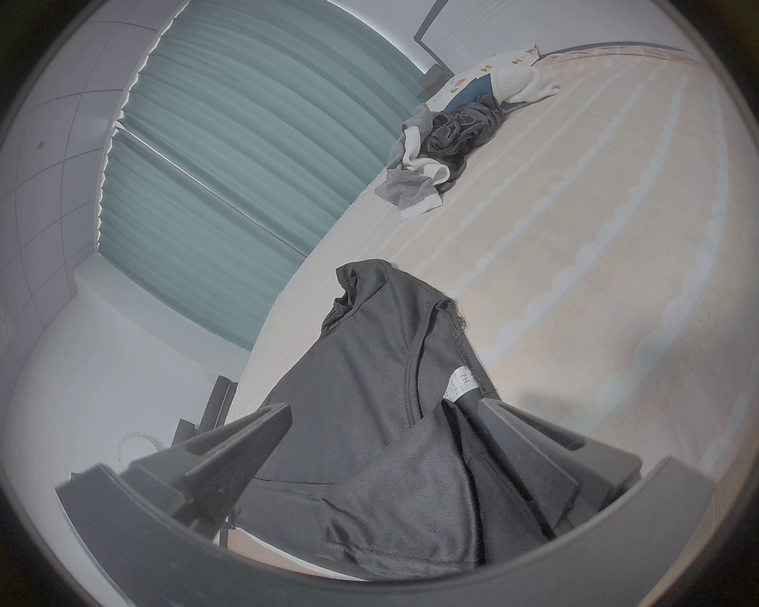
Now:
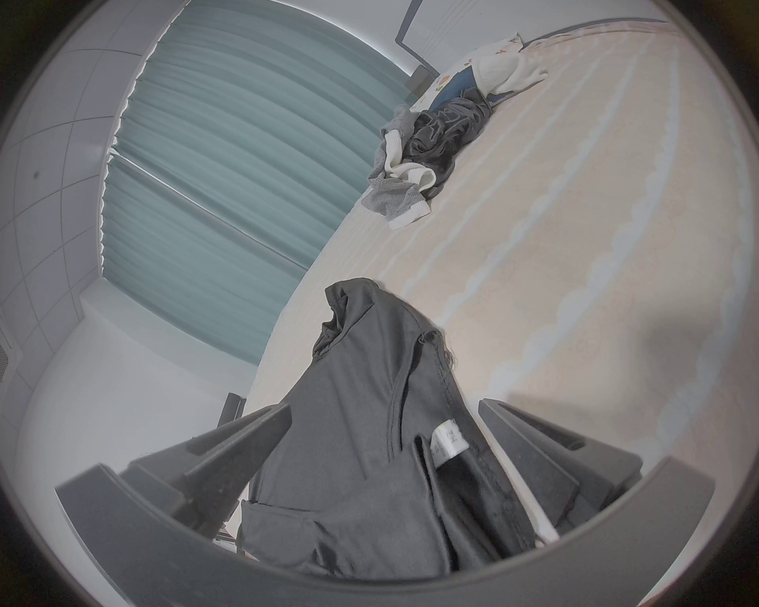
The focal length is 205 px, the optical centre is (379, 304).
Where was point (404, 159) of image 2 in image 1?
[421, 154]
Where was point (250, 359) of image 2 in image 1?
[243, 343]
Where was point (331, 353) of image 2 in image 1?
[341, 327]
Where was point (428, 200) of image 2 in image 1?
[441, 194]
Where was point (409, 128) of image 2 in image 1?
[428, 126]
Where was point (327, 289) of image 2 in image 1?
[338, 270]
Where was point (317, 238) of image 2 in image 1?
[317, 225]
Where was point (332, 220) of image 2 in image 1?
[334, 208]
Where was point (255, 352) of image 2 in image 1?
[248, 337]
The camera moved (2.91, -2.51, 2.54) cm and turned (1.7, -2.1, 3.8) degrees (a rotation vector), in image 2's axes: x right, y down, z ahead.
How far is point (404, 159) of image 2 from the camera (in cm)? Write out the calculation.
Match in image 1: (421, 154)
Lens distortion: too large to triangulate
Depth by eye: about 31.7 cm
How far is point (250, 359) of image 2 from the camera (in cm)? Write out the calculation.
Match in image 1: (243, 343)
Lens distortion: too large to triangulate
Depth by eye: about 239.7 cm
